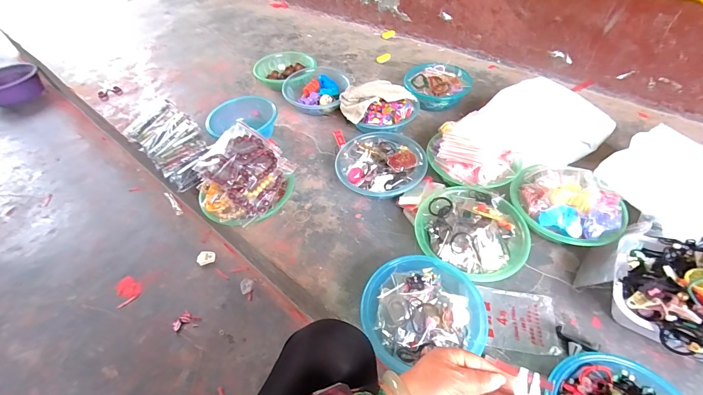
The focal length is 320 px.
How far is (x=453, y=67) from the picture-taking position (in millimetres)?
1141

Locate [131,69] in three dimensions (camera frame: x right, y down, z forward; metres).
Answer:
(-0.945, -0.550, 1.385)

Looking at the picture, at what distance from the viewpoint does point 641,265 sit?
61.8cm

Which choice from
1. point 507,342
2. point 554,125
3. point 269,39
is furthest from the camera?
point 269,39

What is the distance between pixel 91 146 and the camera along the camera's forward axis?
4.517 feet

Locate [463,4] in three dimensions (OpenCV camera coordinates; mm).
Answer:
(441, -762, 1274)

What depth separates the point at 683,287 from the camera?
55.1cm

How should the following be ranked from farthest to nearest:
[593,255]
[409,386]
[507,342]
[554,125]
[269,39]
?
[269,39]
[554,125]
[593,255]
[507,342]
[409,386]

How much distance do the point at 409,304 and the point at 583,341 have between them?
345 millimetres

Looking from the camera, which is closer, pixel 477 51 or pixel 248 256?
pixel 248 256

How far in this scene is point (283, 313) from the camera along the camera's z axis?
0.893m

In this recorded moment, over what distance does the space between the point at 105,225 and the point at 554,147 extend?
1459 mm

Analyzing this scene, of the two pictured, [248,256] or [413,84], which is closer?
[248,256]

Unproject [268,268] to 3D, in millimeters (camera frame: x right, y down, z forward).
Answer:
(-213, 181, 826)

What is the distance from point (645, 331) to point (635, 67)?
0.915 m

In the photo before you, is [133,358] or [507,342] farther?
[133,358]

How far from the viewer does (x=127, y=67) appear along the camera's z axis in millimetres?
1395

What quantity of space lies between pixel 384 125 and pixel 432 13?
71.4 centimetres

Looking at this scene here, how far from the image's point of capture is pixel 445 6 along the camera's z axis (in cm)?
131.0

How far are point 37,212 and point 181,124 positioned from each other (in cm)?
67.9

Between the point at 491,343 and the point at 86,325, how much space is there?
103.2 centimetres

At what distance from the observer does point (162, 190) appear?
1164mm

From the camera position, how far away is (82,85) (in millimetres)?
1295
